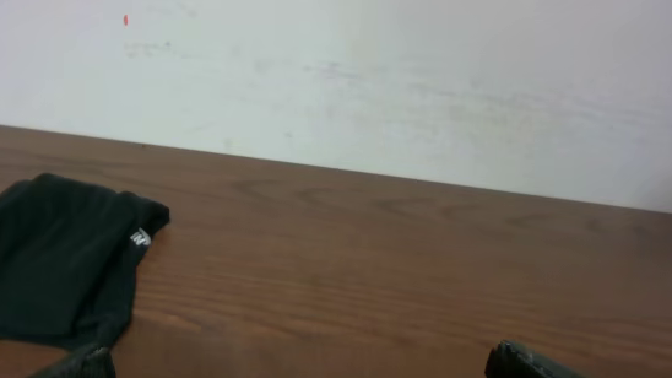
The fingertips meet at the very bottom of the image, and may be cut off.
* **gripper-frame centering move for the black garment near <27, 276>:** 21.0 centimeters left; 9.7 centimeters down
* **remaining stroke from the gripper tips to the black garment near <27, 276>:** 18.0 centimeters
